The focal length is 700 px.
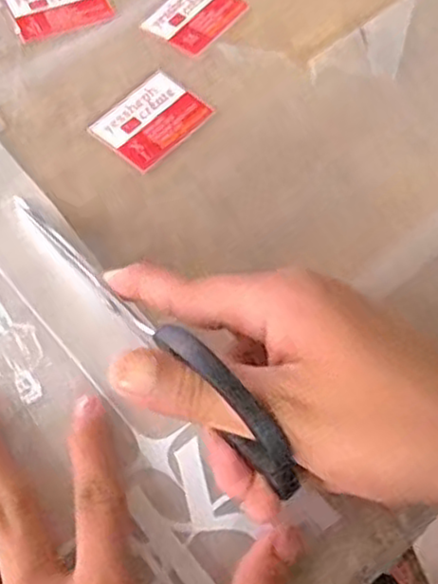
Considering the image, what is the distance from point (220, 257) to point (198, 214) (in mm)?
26

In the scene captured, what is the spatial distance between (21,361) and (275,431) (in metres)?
0.128

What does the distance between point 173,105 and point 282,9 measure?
0.091 m

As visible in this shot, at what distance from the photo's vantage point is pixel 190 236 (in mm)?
326

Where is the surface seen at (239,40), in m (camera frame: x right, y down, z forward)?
(0.011, -0.135, 0.386)

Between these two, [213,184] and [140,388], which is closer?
[140,388]

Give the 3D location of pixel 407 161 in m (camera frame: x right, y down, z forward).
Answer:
(0.092, -0.063, 0.354)

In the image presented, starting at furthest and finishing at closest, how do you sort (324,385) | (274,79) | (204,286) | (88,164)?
(274,79) → (88,164) → (204,286) → (324,385)

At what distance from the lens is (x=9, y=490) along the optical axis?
10.01 inches

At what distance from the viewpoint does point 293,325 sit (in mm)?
228

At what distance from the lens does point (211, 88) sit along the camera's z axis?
0.368m

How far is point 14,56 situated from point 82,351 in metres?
0.176

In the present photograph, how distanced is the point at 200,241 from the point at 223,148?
0.056 metres

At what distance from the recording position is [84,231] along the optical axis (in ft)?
1.053

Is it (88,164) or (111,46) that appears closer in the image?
(88,164)

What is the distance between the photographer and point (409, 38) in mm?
393

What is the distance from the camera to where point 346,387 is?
0.216 m

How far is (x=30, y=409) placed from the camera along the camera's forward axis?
285 millimetres

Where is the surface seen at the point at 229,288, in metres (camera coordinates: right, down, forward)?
(0.004, -0.001, 0.245)

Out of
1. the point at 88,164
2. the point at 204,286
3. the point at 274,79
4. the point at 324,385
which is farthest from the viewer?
the point at 274,79

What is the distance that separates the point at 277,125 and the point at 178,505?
19.4 centimetres

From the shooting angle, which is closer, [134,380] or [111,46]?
[134,380]

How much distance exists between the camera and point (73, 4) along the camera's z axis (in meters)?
0.396
